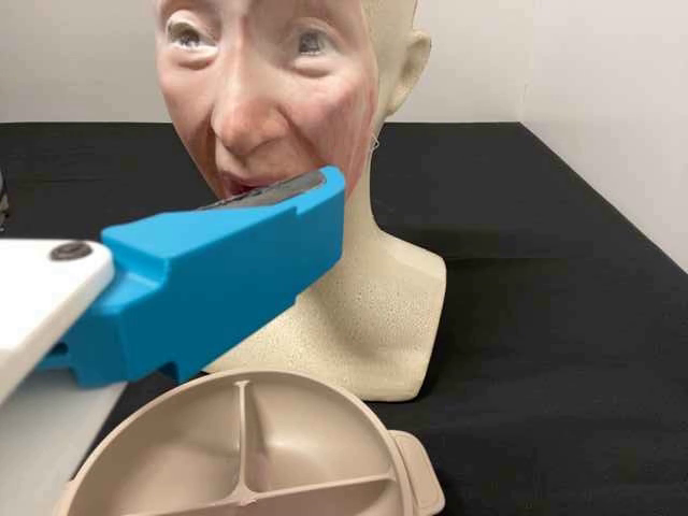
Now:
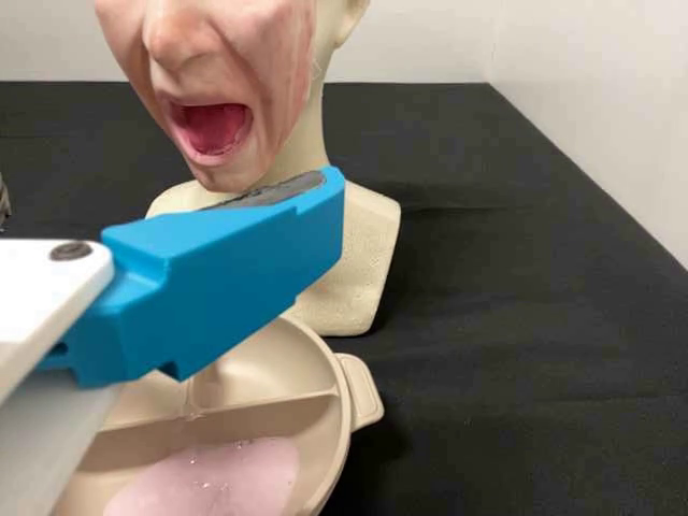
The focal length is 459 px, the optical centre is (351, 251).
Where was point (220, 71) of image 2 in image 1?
[286, 153]
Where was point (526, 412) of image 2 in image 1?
[591, 496]
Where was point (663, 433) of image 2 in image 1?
out of view
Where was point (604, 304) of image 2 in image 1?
[664, 370]
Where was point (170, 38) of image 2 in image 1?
[241, 128]
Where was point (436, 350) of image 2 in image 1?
[489, 421]
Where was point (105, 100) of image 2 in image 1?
[143, 142]
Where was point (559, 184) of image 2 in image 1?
[602, 232]
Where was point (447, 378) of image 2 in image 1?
[503, 454]
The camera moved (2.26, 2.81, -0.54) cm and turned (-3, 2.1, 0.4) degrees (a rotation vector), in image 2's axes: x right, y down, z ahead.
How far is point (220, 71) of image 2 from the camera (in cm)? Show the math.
Match in image 1: (286, 153)
Lens distortion: small
Corrected for the turn = (286, 153) rotated by (3, -2.1, -0.4) degrees = (267, 127)
Parallax in y = 127 - 71 = 56 px
Pixels from centre = 127 - 251 = -124 px
Depth = (focal length · move down - pixels from centre · move ahead) / parallax = (459 · 2.81 - (-124) · (-0.54)) / 56 = (1289.79 - 66.96) / 56 = 1222.83 / 56 = 21.8 cm
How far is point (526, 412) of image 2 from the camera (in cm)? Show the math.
Match in image 1: (591, 496)
Lens distortion: small
Corrected for the turn = (591, 496) rotated by (3, -2.1, -0.4) degrees = (566, 460)
Parallax in y = 460 - 412 = 48 px
Pixels from centre = 460 - 251 = 209 px
Depth = (focal length · move down - pixels from centre · move ahead) / parallax = (459 · 2.81 - 209 · (-0.54)) / 48 = (1289.79 - (-112.86)) / 48 = 1402.65 / 48 = 29.2 cm
